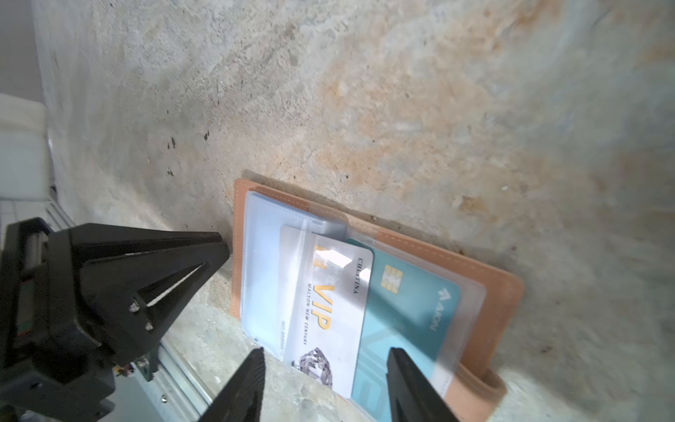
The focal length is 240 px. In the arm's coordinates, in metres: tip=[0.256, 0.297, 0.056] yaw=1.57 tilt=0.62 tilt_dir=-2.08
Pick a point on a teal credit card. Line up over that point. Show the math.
Teal credit card: at (408, 303)
Spot straight below the gripper: (363, 317)
Offset right in the image ≈ 0.022 m
Offset up in the image ≈ 0.013 m
Image right, in the arm's axes = (cos(yaw), sin(yaw)) = (cos(1.57), sin(1.57)) = (0.001, 1.000)
Image up, in the arm's axes = (-sin(yaw), cos(yaw)) = (-1.000, 0.001)
Move = offset right × image right + offset up × image up = 0.022 × (0.001, 1.000) + 0.013 × (-1.000, 0.001) = (-0.013, 0.022) m
New position = tip + move = (0.256, 0.297) + (-0.013, 0.022) = (0.243, 0.319) m
Length of the move = √((-0.013)² + 0.022²) = 0.026 m
Lined up already (within 0.02 m)? 0.026 ≥ 0.02, so no
